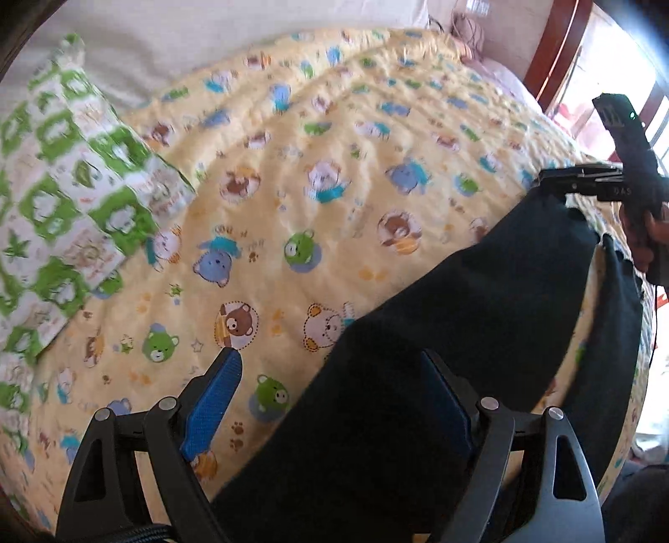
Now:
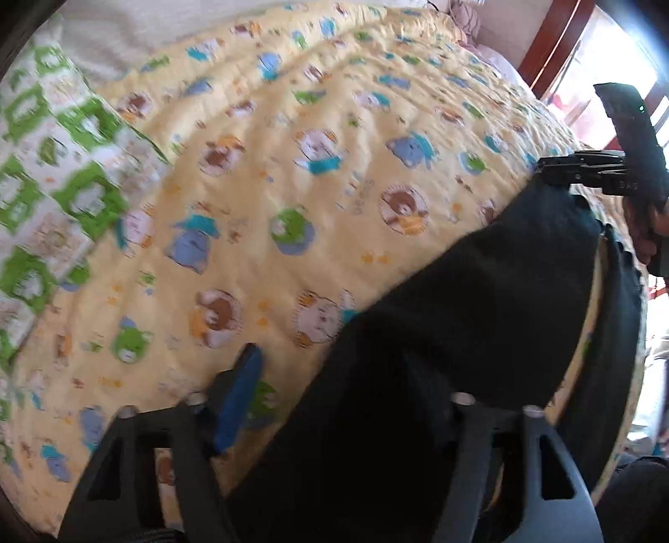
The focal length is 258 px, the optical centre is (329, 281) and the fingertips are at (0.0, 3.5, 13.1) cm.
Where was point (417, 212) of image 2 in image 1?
[410, 234]
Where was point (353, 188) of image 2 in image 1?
[355, 213]
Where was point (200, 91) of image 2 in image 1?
[218, 123]
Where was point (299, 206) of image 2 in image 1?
[308, 230]
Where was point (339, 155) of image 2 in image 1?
[343, 184]
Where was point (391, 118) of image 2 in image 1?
[389, 147]
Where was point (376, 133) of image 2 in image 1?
[376, 162]
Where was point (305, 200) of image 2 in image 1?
[313, 225]
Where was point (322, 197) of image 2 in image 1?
[327, 222]
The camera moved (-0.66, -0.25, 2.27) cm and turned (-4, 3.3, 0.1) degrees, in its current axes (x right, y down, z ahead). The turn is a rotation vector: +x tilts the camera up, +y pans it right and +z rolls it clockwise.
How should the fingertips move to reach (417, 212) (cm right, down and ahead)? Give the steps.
Same point in image 1: (410, 234)
Lens distortion: small
Corrected for the turn = (410, 234) rotated by (4, -3.3, -0.1) degrees = (395, 216)
Parallax in x = 395 − 417 = -22 px
Pixels from centre = 395 − 329 = 66 px
Depth = (focal length × move right − pixels from centre × move ahead) / parallax = (258 × (-0.66) − 66 × 2.27) / (-22) = (-170.28 − 149.82) / (-22) = -320.1 / (-22) = 14.6 cm
Right of the camera ≈ 5.3 cm
Down from the camera ≈ -4.1 cm
From the fingertips = (right, down, depth) − fingertips = (5.3, -4.1, 14.6) − (0.0, 3.5, 13.1) = (5.3, -7.6, 1.5) cm
Would closing now pinch that exact spot? no
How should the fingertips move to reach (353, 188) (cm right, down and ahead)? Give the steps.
Same point in image 1: (355, 213)
Lens distortion: small
Corrected for the turn = (355, 213) rotated by (4, -3.3, -0.1) degrees = (340, 194)
Parallax in x = 340 − 353 = -13 px
Pixels from centre = 340 − 329 = 11 px
Depth = (focal length × move right − pixels from centre × move ahead) / parallax = (258 × (-0.66) − 11 × 2.27) / (-13) = (-170.28 − 24.97) / (-13) = -195.25 / (-13) = 15.0 cm
Right of the camera ≈ 1.5 cm
Down from the camera ≈ -5.7 cm
From the fingertips = (right, down, depth) − fingertips = (1.5, -5.7, 15.0) − (0.0, 3.5, 13.1) = (1.5, -9.2, 1.9) cm
Would closing now pinch that exact spot? no
